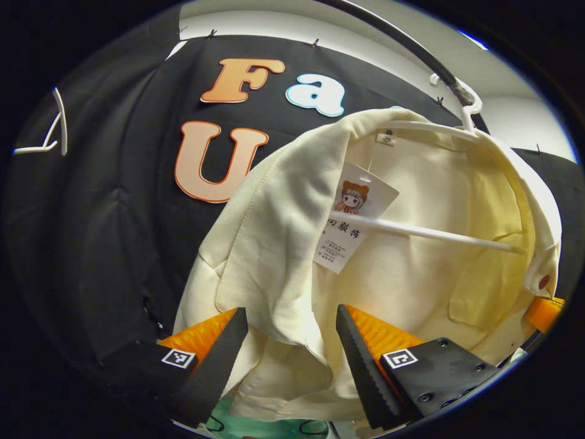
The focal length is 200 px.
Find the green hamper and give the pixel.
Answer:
(245, 425)

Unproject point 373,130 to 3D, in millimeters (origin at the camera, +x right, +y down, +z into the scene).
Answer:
(65, -82, 131)

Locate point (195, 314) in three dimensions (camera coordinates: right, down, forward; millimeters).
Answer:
(-92, 102, 147)

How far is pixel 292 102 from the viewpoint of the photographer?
63.3cm

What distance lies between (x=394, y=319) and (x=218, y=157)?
701 millimetres

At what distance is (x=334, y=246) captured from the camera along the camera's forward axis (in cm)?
16.7

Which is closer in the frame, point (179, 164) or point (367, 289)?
point (367, 289)

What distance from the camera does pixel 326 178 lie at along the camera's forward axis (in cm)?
12.7

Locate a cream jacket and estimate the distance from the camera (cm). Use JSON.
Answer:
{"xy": [427, 286], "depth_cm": 14.7}

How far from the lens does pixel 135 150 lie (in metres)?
0.551

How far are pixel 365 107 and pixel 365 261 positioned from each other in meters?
0.838

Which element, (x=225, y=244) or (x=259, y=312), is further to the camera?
(x=225, y=244)

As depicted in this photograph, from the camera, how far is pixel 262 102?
24.10 inches

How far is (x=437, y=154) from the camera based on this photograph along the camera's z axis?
0.133m

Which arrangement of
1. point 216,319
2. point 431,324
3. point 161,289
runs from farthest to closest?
1. point 161,289
2. point 431,324
3. point 216,319

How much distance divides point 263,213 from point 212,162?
23.32 inches

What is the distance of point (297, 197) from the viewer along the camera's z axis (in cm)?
13.5

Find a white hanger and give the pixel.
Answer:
[427,231]

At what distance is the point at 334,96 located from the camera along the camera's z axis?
0.658 meters

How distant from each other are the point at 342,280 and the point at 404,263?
0.061 metres
